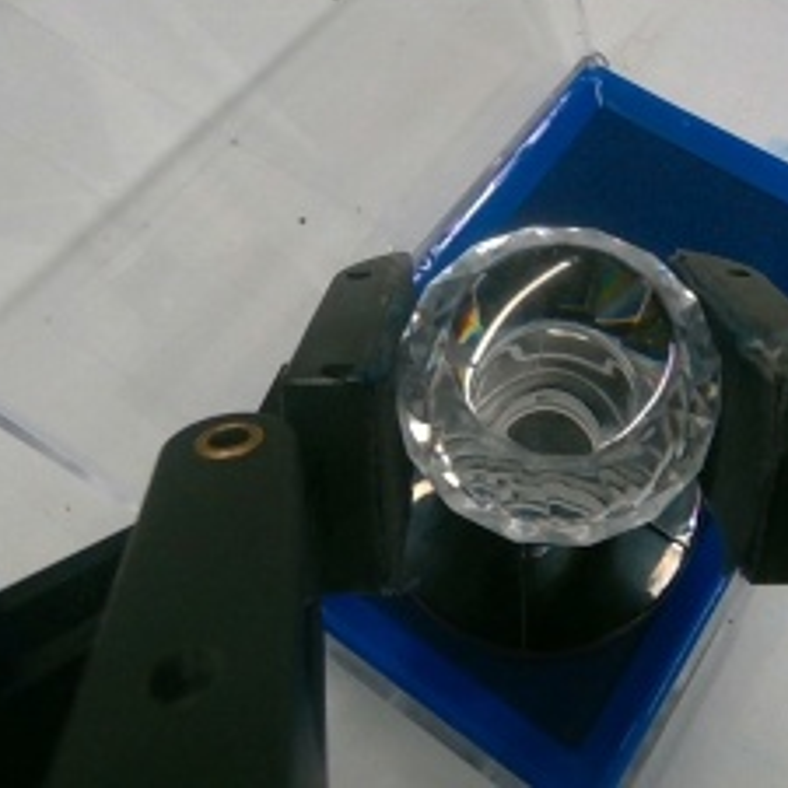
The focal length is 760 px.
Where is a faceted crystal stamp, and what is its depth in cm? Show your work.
Location: (558, 383)
Edges: (558, 229), (558, 544)
Apparent size = 544 - 229 = 315 px
Real size: about 4.0 cm
Depth = focal length * real size / apparent size = 760 * 4.0 / 315 = 9.7 cm
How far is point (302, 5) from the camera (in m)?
0.206
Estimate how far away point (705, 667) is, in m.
0.139
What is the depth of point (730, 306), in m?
0.093
